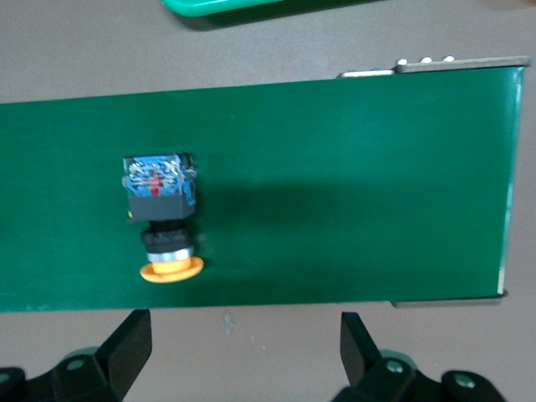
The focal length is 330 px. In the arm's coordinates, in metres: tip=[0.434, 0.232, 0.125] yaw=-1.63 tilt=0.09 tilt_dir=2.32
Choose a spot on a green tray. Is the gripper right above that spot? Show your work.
Green tray: at (347, 188)
Going straight down, the gripper lands at: (258, 275)
Gap right in the image ≈ 0.059 m
Gap up in the image ≈ 0.059 m
Image right, in the arm's axes = (cos(yaw), sin(yaw)) = (cos(-1.63), sin(-1.63)) = (-0.059, -0.998)
Image up, in the arm's axes = (-sin(yaw), cos(yaw)) = (0.998, -0.059)
Move = gap right × image right + gap up × image up = 0.059 × (-0.059, -0.998) + 0.059 × (0.998, -0.059) = (0.055, -0.062) m
Goal = tip + move = (0.434, 0.232) + (0.055, -0.062) = (0.489, 0.170) m
Distance to move = √(0.055² + (-0.062)²) = 0.083 m
Lined up (within 0.02 m)? 0.083 ≥ 0.02, so no
